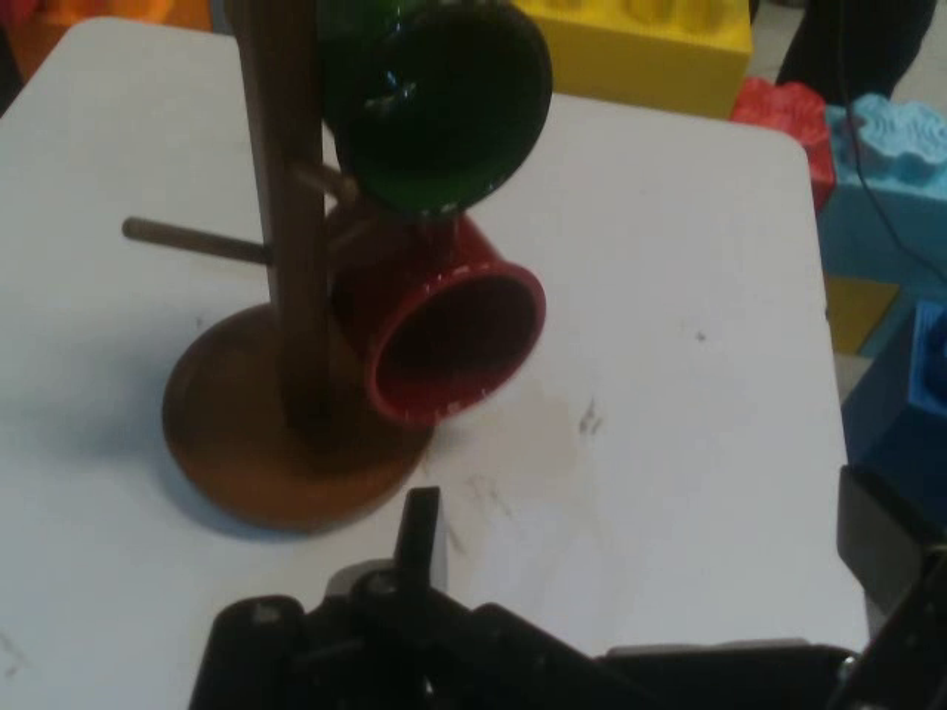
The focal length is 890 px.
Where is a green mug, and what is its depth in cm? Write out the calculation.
Position in the image: (438, 85)
Edge pixels: (323, 108), (546, 108)
Size in pixels = 546 − 323 = 223 px
Actual size ≈ 8.7 cm
Distance from the camera = focal length × actual size ÷ size in pixels = 890 × 8.7 ÷ 223 = 34.7 cm
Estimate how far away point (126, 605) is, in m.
0.432
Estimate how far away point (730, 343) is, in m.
0.573
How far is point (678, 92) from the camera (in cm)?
96.8
